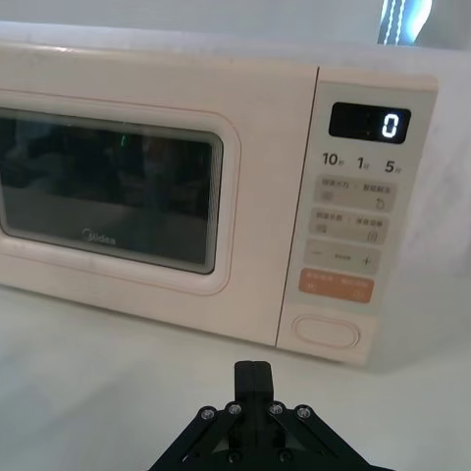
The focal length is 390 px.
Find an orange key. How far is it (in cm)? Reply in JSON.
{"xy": [337, 287], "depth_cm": 31.4}
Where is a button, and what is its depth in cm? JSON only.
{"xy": [327, 331], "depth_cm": 33.0}
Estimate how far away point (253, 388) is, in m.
0.151
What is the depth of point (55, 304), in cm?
40.1
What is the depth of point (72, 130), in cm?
32.1
